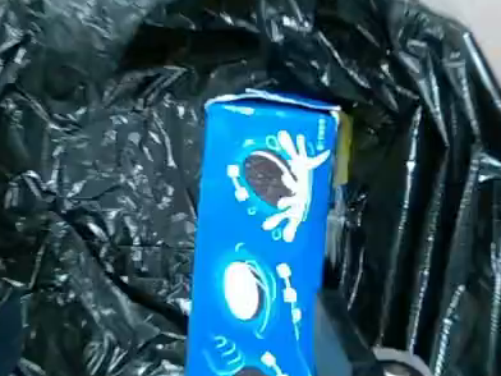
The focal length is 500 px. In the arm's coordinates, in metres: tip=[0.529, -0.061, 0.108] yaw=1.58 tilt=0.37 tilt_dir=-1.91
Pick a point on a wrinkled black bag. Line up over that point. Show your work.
Wrinkled black bag: pixel (28, 154)
Going straight down, the gripper lands at: (216, 262)
Gap right in the image ≈ -0.142 m
Gap up in the image ≈ 0.039 m
Image right, in the arm's axes = (cos(yaw), sin(yaw)) = (cos(1.58), sin(1.58)) = (-0.009, 1.000)
Image up, in the arm's axes = (-sin(yaw), cos(yaw)) = (-1.000, -0.009)
Move = gap right × image right + gap up × image up = -0.142 × (-0.009, 1.000) + 0.039 × (-1.000, -0.009) = (-0.038, -0.142) m
Target = tip + move = (0.529, -0.061) + (-0.038, -0.142) = (0.491, -0.203) m
Distance to move = √((-0.038)² + (-0.142)²) = 0.147 m
Already lined up (within 0.02 m)? 0.147 ≥ 0.02, so no
